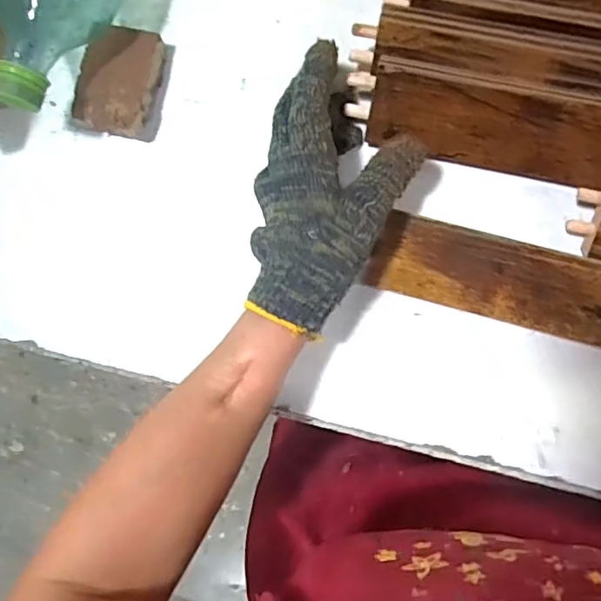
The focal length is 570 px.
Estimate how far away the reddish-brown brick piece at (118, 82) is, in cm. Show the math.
Opposite edges: (131, 29), (111, 134)
Physical span: about 7.5 cm
Span in pixels = sqrt((131 - 111)^2 + (134 - 29)^2) = 107 px
Distance = focal length * physical span / span in pixels = 570 * 7.5 / 107 = 40.0 cm
